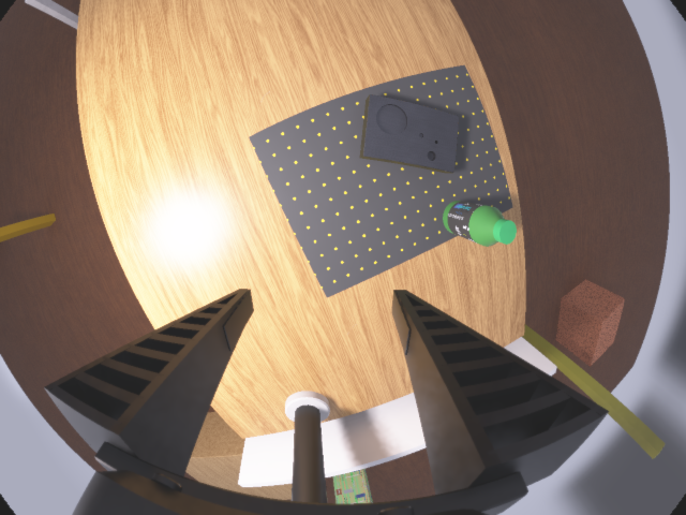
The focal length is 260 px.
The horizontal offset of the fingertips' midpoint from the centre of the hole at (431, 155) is 0.190 m.
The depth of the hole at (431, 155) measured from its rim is 0.008 m.
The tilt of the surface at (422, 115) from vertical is 90°.
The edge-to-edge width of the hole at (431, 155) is 0.014 m.
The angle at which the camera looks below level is 72°.
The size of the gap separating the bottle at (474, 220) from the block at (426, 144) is 0.047 m.
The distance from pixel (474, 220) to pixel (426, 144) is 0.125 m.
